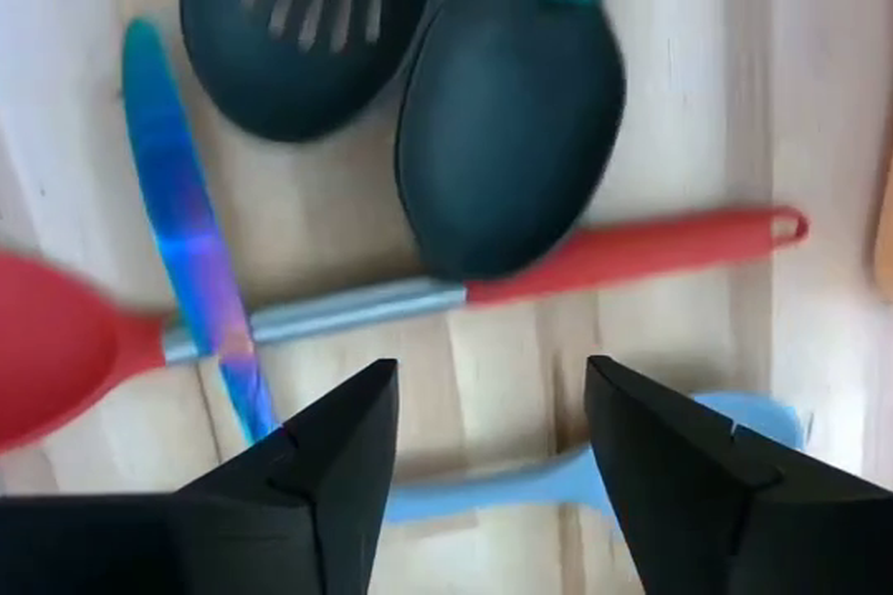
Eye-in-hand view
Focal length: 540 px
quick one: does the red spoon at [19, 351] move right or left to get to the black slotted spoon at [300, 58]? Return JSON.
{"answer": "right"}
The black slotted spoon at [300, 58] remains still. In the picture, must the red spoon at [19, 351] travel down or up to get to it? Return JSON.
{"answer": "up"}
